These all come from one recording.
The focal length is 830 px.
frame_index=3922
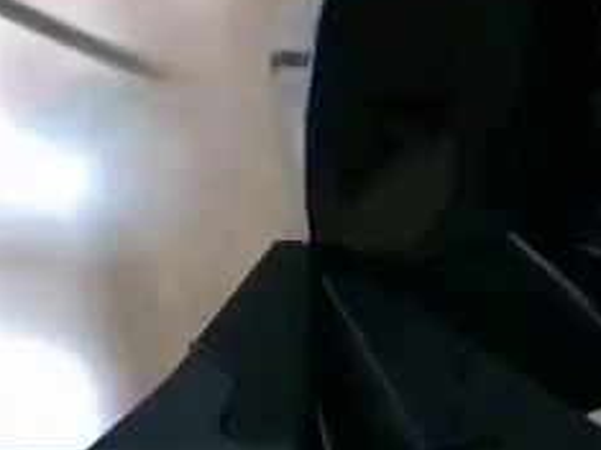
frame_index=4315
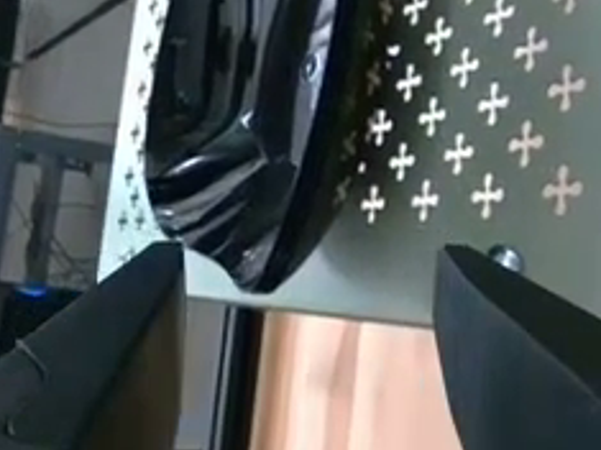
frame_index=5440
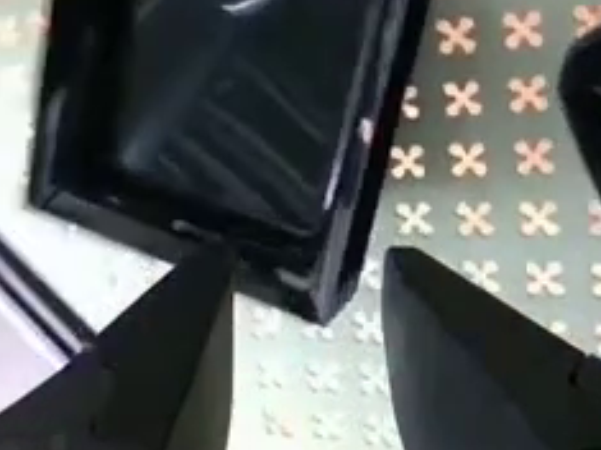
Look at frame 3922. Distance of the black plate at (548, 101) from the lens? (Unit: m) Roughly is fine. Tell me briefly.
The depth of the black plate at (548, 101) is 0.14 metres.
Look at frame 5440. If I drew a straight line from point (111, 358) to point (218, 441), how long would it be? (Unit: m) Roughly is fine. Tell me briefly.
Straight-line distance, point (111, 358) to point (218, 441): 0.02 metres.
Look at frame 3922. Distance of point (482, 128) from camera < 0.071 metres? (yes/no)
no
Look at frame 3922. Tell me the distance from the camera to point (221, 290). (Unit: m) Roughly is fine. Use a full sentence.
Judging by eye, point (221, 290) is 0.39 metres from the camera.
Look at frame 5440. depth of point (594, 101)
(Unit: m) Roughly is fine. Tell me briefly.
Point (594, 101) appears at a camera distance of 0.12 metres.
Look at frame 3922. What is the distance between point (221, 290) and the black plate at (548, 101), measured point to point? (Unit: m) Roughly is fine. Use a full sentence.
Taking depth into account, point (221, 290) and the black plate at (548, 101) are 0.27 metres apart.
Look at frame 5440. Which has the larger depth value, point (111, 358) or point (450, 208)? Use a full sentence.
As for point (111, 358) and point (450, 208), the farther away is point (450, 208).
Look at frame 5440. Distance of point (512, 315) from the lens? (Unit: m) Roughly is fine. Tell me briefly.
In camera coordinates, point (512, 315) has a depth of 0.09 metres.
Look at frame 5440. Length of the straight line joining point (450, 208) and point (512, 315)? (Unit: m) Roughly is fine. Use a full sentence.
The actual distance between point (450, 208) and point (512, 315) is close to 0.07 metres.
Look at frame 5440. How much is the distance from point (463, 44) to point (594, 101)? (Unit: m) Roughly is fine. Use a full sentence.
The direct distance between point (463, 44) and point (594, 101) works out to 0.03 metres.
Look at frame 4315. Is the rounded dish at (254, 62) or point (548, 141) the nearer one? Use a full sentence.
Of the rounded dish at (254, 62) and point (548, 141), the one in front from the camera's view is point (548, 141).
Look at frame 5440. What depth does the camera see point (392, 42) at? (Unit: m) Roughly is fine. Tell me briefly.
The range from the camera to point (392, 42) is 0.14 metres.
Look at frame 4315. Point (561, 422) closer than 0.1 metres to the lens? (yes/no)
yes
